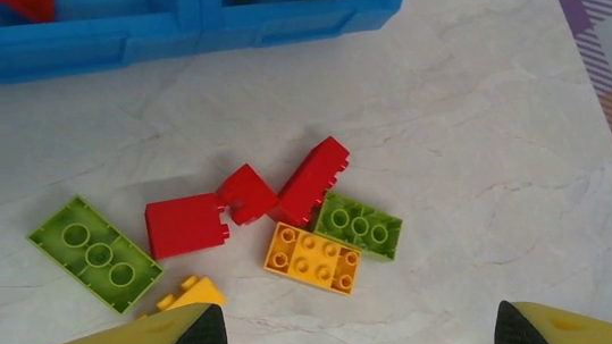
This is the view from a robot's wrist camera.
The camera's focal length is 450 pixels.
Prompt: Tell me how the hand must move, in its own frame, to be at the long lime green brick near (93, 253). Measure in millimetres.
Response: 144 mm to the left, then 80 mm down, then 126 mm forward

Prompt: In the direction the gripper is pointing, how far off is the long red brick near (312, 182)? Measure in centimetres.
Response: 19.2 cm

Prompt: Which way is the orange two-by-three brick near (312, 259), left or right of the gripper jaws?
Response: Left

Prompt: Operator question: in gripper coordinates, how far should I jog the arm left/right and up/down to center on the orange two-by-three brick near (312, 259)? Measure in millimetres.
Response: 29 mm to the left, then 118 mm down

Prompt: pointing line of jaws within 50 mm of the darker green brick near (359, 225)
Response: No

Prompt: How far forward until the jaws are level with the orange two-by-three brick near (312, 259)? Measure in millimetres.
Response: 168 mm

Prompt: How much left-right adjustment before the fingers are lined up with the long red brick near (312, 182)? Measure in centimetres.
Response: 2.9 cm to the left

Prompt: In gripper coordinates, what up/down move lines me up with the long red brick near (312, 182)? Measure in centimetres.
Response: 7.2 cm down

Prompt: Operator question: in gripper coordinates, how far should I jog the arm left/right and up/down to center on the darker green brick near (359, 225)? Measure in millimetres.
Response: 2 mm to the right, then 112 mm down

